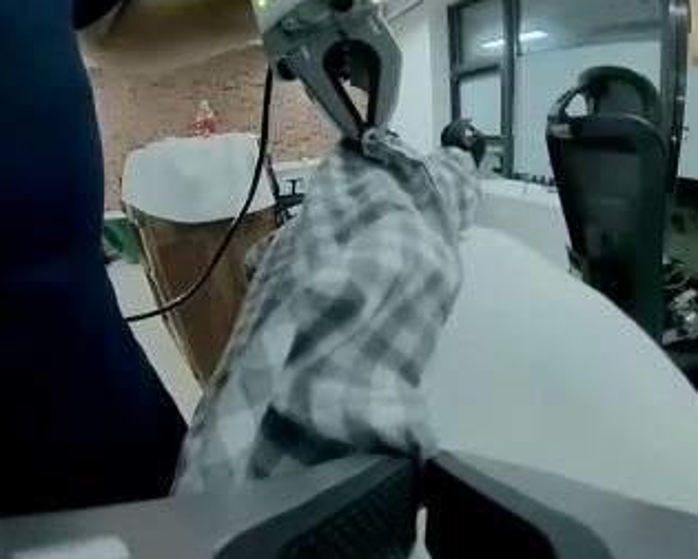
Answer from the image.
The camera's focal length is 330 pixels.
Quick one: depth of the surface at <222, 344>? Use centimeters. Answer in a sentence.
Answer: In this image, the depth of the surface at <222, 344> is roughly 114.0 centimeters.
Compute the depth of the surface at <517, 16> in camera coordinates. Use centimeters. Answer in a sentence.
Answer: Along the camera's viewing axis, the surface at <517, 16> is 253.4 centimeters out.
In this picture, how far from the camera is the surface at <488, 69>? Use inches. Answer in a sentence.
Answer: The depth of the surface at <488, 69> is 120.4 inches.
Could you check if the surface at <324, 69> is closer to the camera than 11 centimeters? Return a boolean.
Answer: False
